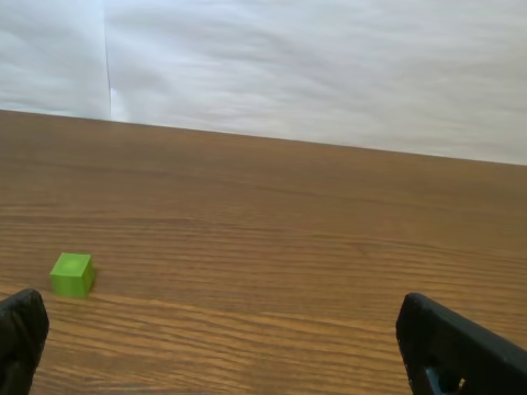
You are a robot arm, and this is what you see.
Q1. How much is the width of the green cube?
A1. 0.037 metres.

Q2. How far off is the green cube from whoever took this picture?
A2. 0.301 metres.

